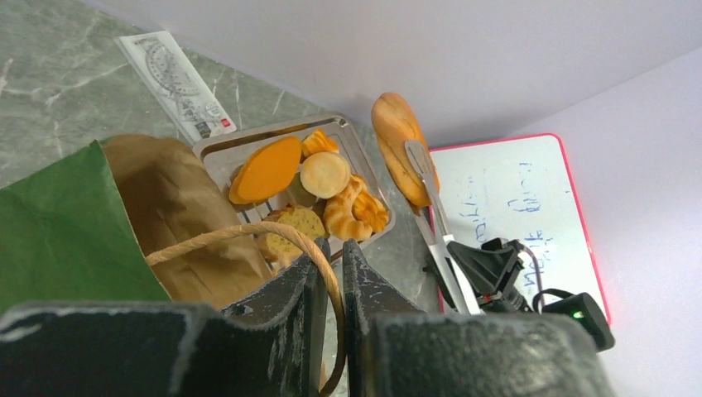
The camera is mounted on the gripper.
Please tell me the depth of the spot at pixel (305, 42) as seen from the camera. about 22 in
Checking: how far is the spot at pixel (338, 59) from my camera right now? about 24 in
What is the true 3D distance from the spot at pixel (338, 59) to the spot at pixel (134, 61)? about 12 in
